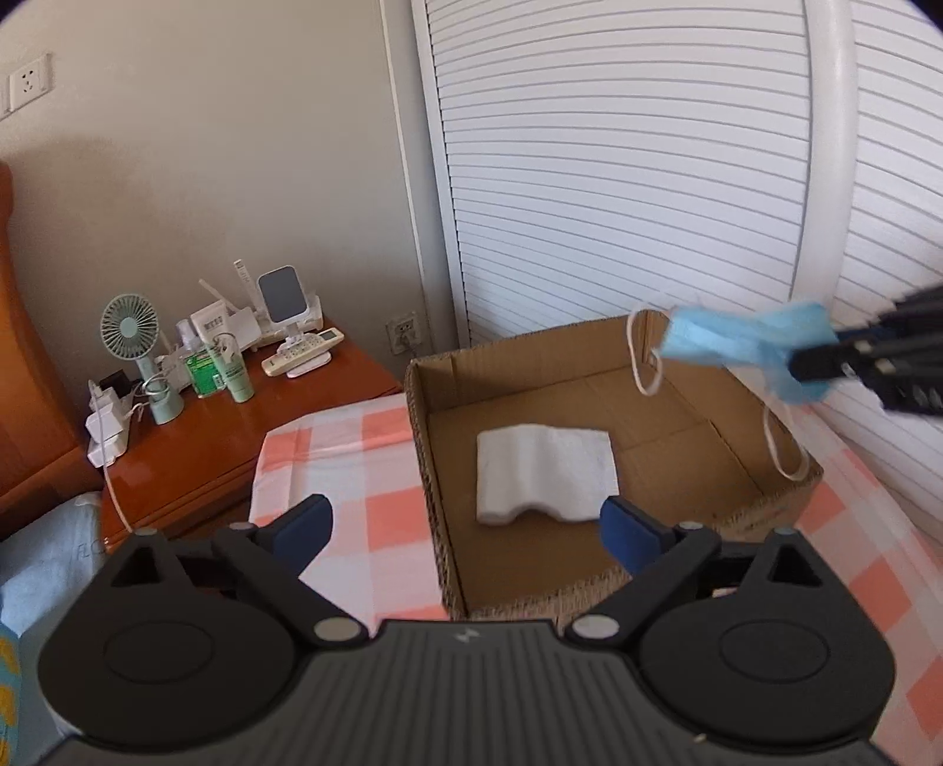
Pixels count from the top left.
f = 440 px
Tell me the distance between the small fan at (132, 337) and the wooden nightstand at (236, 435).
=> 24.3 centimetres
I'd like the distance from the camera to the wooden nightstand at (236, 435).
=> 54.0 centimetres
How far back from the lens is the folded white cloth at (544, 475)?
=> 32.0 centimetres
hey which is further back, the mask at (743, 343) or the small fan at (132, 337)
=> the small fan
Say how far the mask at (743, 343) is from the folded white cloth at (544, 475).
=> 17.8 centimetres
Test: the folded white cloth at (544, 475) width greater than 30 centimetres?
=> no
